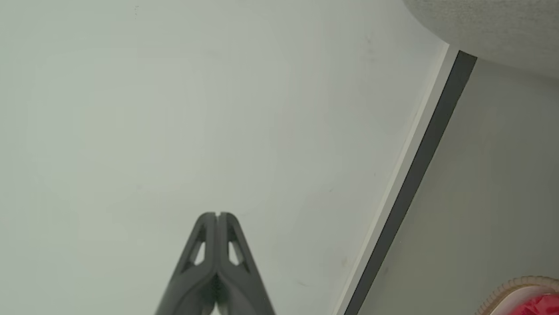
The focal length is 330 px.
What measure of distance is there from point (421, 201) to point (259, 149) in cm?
38.4

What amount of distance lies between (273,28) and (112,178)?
417 mm

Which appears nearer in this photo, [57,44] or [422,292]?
[57,44]

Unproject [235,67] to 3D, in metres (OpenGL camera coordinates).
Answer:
(-0.080, 0.157, -0.595)

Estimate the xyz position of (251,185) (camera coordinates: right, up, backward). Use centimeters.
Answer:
(-6.0, -6.0, -69.8)

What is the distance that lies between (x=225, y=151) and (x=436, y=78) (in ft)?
1.365

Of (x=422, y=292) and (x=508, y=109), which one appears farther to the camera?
(x=422, y=292)

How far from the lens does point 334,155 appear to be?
712 millimetres

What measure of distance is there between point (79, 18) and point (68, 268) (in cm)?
55.4

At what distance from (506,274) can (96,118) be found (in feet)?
2.467

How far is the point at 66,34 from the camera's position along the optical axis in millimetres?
509

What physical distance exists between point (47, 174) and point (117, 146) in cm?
16.0

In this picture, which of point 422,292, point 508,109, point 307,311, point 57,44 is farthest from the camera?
point 307,311

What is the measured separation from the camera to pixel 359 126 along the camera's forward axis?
69.7 centimetres

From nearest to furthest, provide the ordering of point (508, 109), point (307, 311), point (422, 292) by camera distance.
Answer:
point (508, 109)
point (422, 292)
point (307, 311)

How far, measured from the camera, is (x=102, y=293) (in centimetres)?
73.4

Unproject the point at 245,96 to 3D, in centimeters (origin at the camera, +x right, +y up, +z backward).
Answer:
(-6.4, 11.1, -62.0)

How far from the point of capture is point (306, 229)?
0.778 meters

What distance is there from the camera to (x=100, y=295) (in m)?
0.737

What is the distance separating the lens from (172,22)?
0.543 m

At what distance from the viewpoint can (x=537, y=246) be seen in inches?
20.77

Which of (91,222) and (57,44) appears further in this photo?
(91,222)

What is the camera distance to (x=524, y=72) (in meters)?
0.596
